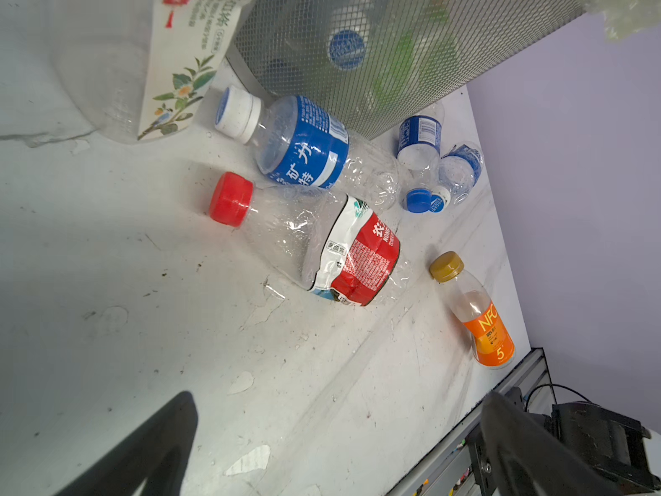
Moving straight at a fixed speed, which of the orange-labelled bottle at column 464, row 296 or the blue-labelled bottle at column 303, row 144 would take the camera fewer seconds to touch?
Answer: the blue-labelled bottle
Which half, bottom or top, does the orange-labelled bottle at column 464, row 296 occupy after the frame is given a three-quarter turn anticlockwise?
Answer: bottom
Suppose the orange-labelled bottle at column 464, row 296 were placed in the blue-labelled bottle at column 303, row 144's spot. Would it appear smaller in the camera image than it does now?
Answer: no
Placing cropped thumbnails of the orange-labelled bottle at column 464, row 296 and the blue-labelled bottle at column 303, row 144 side by side in their original left-to-right order, which would be at the right end, the blue-labelled bottle at column 303, row 144 or the orange-labelled bottle at column 464, row 296?
Answer: the orange-labelled bottle
